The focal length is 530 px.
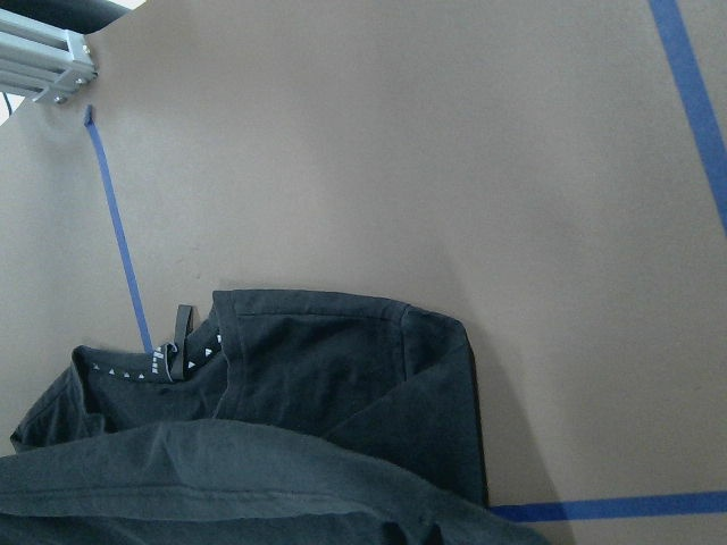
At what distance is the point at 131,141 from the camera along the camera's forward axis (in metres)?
0.418

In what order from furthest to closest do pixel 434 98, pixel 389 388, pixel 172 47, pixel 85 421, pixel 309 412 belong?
pixel 85 421
pixel 172 47
pixel 309 412
pixel 389 388
pixel 434 98

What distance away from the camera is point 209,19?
369 millimetres

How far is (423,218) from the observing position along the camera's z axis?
0.979ft

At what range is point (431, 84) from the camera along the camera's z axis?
0.957ft

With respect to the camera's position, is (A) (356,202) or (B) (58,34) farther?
(B) (58,34)

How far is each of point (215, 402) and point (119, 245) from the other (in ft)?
0.513

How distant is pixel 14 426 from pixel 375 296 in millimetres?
453

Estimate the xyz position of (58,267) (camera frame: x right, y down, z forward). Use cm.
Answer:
(-28.0, -0.3, 47.9)

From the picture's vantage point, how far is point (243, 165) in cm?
36.1

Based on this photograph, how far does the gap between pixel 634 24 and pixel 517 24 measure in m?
0.055

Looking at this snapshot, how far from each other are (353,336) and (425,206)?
9.0 centimetres

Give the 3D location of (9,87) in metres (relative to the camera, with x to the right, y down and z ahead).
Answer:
(-0.281, -0.145, 0.413)

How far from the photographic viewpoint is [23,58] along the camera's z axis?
382 millimetres

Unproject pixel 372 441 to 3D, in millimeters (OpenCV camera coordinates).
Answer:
(4, 103, 317)

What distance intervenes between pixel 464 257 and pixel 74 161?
361mm

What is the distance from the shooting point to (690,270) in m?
0.237

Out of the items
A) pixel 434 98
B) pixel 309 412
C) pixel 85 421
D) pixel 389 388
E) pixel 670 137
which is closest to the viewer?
pixel 670 137

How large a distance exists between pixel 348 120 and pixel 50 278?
34.3cm

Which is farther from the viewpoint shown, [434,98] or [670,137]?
[434,98]

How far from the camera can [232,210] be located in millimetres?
369

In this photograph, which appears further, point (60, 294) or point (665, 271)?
point (60, 294)

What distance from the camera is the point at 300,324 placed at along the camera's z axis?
340 mm
